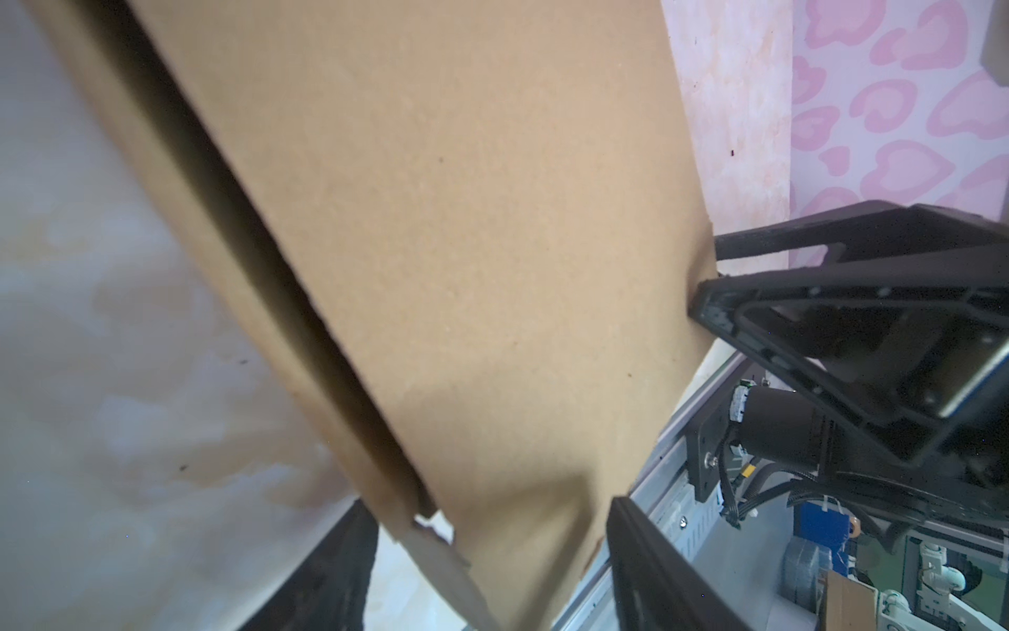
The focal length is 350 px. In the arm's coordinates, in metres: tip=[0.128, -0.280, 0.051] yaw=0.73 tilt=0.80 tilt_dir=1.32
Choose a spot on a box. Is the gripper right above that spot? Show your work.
Box: at (438, 245)
Going straight down, the gripper lands at: (488, 519)
Error right in the picture ~ -0.023 m
Error up in the picture ~ 0.065 m
Picture right, in the arm's axes = (cos(yaw), sin(yaw)) = (cos(0.73), sin(0.73)) = (0.745, 0.667)
Picture up, in the arm's axes = (-sin(yaw), cos(yaw)) = (-0.667, 0.745)
Move = error right * picture right + error up * picture up = -0.023 * (0.745, 0.667) + 0.065 * (-0.667, 0.745) = (-0.060, 0.033) m
Target = tip + move = (0.128, -0.280) + (-0.060, 0.033) = (0.068, -0.247) m
Distance to move = sqrt((-0.060)**2 + 0.033**2) = 0.068 m
Lined up (within 0.02 m)? 0.068 >= 0.02, so no
